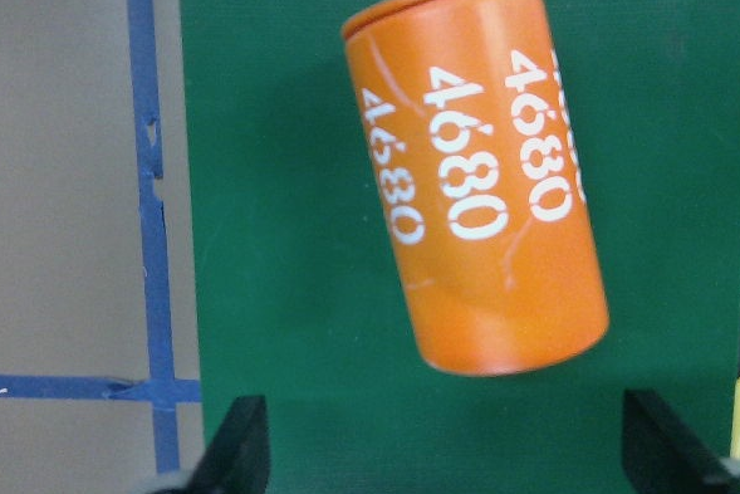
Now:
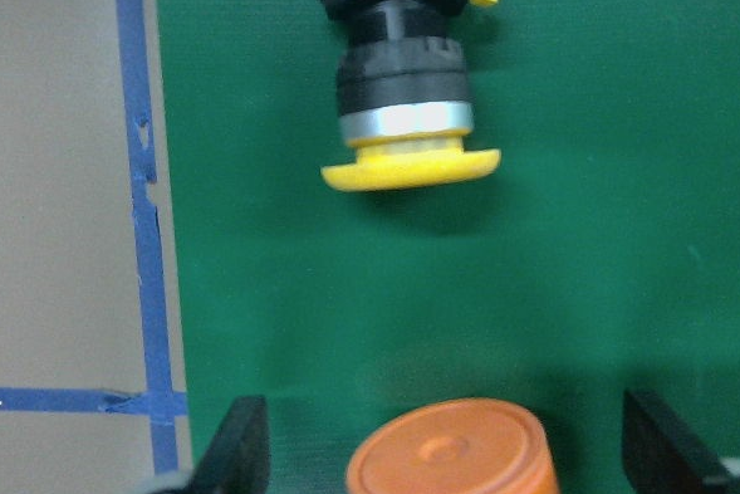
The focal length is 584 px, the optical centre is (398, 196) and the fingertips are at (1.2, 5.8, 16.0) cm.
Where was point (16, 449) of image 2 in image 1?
[20, 437]
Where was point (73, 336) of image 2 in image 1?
[78, 325]
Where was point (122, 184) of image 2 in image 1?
[130, 179]
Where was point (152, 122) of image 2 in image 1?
[161, 121]
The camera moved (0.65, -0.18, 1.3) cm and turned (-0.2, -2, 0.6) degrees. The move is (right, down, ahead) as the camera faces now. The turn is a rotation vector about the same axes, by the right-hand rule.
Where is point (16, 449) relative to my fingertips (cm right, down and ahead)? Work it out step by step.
In image 1: (20, 437)
Lens distortion: small
Corrected for the turn = (20, 437) rotated by (0.2, 2, -0.6) degrees = (51, 433)
Disparity in x = 51 - 16 = 35 px
Pixels from centre = 51 - 398 = -347 px
Depth = (focal length × move right - pixels from centre × move ahead) / disparity = (584 × 0.65 - (-347) × 1.3) / 35 = (379.6 - (-451.1)) / 35 = 830.7 / 35 = 23.7 cm
Right of the camera ≈ -15.6 cm
Down from the camera ≈ 10.4 cm
From the fingertips = (right, down, depth) - fingertips = (-15.6, 10.4, 23.7) - (1.2, 5.8, 16.0) = (-16.8, 4.6, 7.7) cm
Between the fingers? no
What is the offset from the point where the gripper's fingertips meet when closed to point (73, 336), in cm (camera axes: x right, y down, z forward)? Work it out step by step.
In image 1: (78, 325)
Lens distortion: small
Corrected for the turn = (78, 325) rotated by (0.2, 2, -0.6) degrees = (106, 324)
Disparity in x = 106 - 73 = 33 px
Pixels from centre = 106 - 398 = -292 px
Depth = (focal length × move right - pixels from centre × move ahead) / disparity = (584 × 0.65 - (-292) × 1.3) / 33 = (379.6 - (-379.6)) / 33 = 759.2 / 33 = 23.0 cm
Right of the camera = (x - centre x) × depth / focal length = (73 - 398) × 23.0 / 584 = -12.8 cm
Down from the camera = (y - centre y) × depth / focal length = (336 - 196) × 23.0 / 584 = 5.5 cm
From the fingertips = (right, down, depth) - fingertips = (-12.8, 5.5, 23.0) - (1.2, 5.8, 16.0) = (-14.0, -0.3, 7.0) cm
Between the fingers? no
